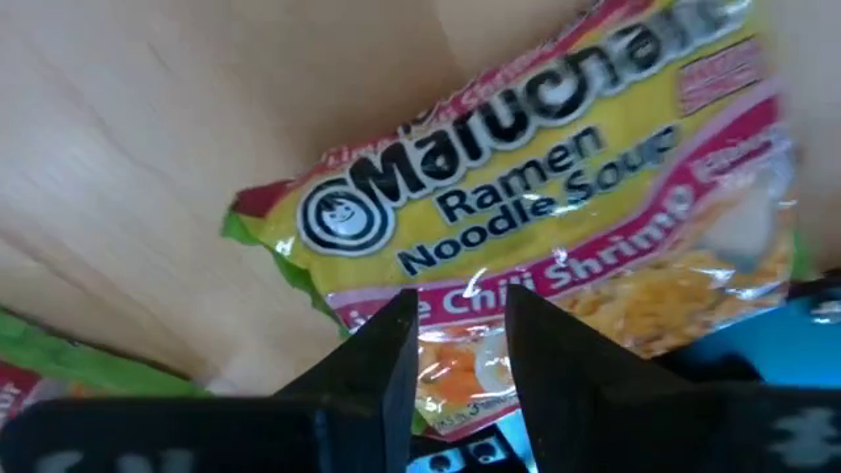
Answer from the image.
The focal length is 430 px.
| the packet at pixel x=552, y=224 left or right of hand | right |
| approach-axis distance from the jaw tips to the packet at pixel x=552, y=224 | 0.007 metres |
| gripper-frame vertical shift to the packet at pixel x=552, y=224 | up 0.020 metres |
